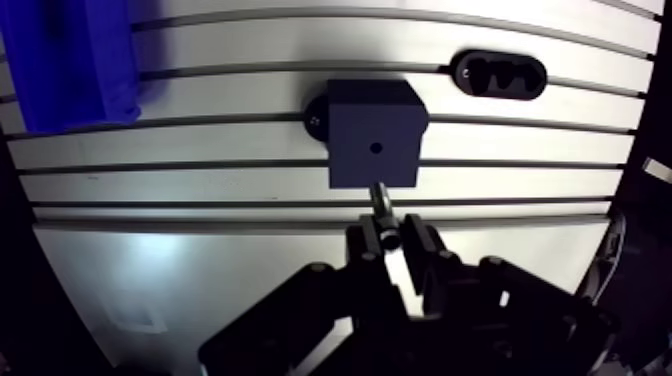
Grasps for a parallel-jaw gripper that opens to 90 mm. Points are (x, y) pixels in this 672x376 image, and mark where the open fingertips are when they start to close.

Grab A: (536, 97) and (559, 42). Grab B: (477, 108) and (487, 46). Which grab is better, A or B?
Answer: B

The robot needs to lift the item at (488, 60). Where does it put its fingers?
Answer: [[497, 106], [505, 49]]

